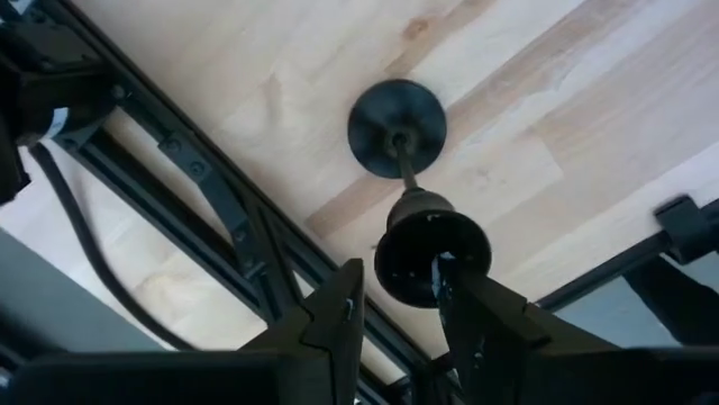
distance, fingertips to the black candle stick holder at (396,124) (millimeters) = 161
